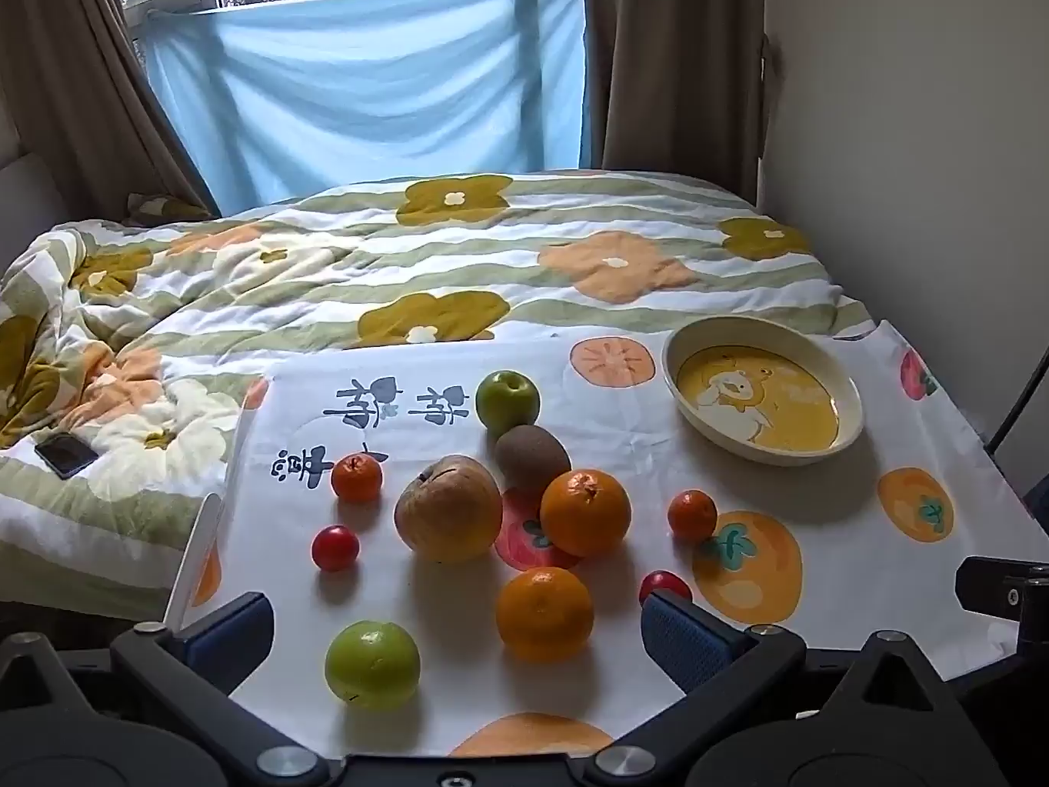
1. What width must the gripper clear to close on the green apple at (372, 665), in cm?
I'd say 5.5cm.
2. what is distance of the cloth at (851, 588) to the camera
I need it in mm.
342mm from the camera.
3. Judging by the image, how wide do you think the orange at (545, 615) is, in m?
Close to 0.058m.
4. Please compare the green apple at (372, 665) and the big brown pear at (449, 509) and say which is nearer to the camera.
Should be the green apple.
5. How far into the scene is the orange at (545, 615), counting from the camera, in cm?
It's about 31.8cm away.
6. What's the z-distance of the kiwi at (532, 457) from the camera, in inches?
Roughly 16.5in.
